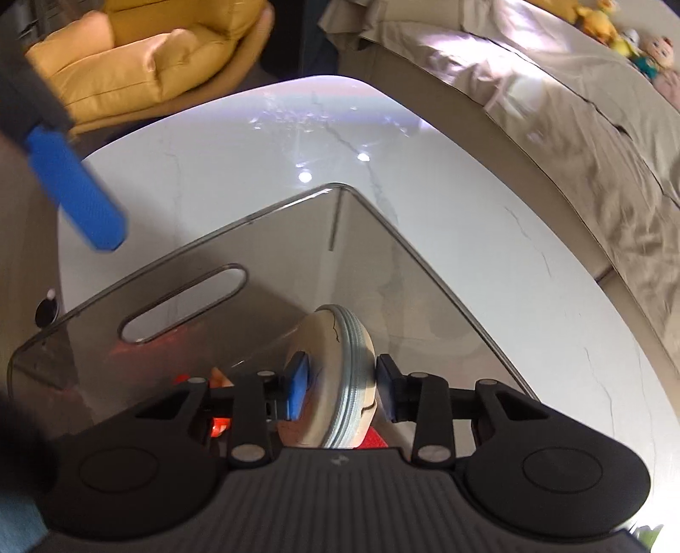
Question: Identify whichever of the yellow armchair at (149, 55) and the spot at (460, 265) lies farther from the camera.
A: the yellow armchair at (149, 55)
B: the spot at (460, 265)
Answer: A: the yellow armchair at (149, 55)

Question: The spot at (188, 135) closer than 86 cm to the lens?
A: Yes
B: No
Answer: A: Yes

Question: how far the yellow armchair at (149, 55) from the spot at (171, 134)
A: 288.2 cm
B: 137.3 cm
C: 65.4 cm
D: 31.2 cm
Answer: D: 31.2 cm

